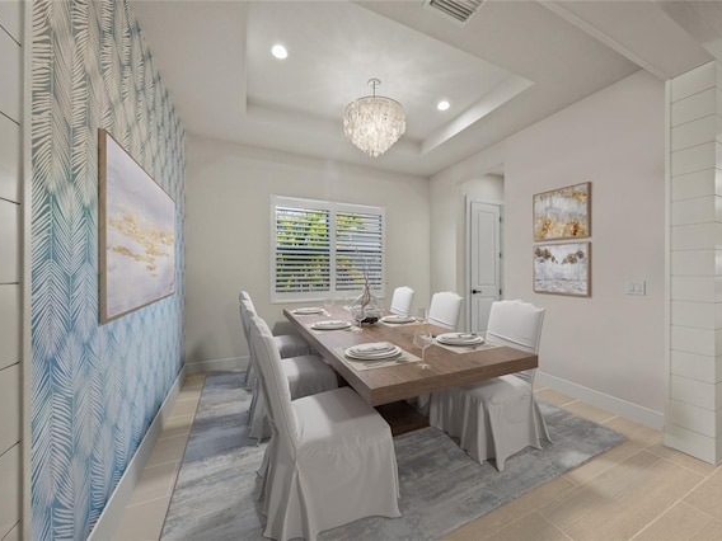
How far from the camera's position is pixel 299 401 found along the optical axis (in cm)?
167

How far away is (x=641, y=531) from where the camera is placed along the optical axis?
4.47ft

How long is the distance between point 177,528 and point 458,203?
4.27m

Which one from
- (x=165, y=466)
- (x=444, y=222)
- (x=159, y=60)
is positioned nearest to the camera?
(x=165, y=466)

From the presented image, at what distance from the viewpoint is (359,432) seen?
1435 mm

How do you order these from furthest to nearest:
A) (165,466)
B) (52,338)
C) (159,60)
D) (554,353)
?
(554,353), (159,60), (165,466), (52,338)

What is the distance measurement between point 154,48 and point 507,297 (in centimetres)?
382

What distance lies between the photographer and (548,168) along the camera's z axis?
2.99 m

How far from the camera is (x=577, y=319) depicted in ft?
9.04

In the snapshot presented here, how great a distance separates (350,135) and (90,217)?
204cm

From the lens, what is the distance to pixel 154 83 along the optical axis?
2249 mm

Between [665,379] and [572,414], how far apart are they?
69 centimetres

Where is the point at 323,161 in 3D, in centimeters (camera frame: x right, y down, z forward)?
(-50, -148, 418)

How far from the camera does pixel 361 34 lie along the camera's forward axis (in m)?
2.21

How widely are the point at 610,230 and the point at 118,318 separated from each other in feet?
11.4

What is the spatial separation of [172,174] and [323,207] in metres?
1.83

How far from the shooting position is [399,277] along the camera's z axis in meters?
4.70

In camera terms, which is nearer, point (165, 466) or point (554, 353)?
point (165, 466)

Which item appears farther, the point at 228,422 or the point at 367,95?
the point at 367,95

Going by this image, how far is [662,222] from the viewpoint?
2.20 meters

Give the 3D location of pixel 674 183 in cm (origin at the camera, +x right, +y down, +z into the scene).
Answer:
(209, -58, 198)

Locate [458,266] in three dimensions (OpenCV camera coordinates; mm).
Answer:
(1414, -62, 4369)
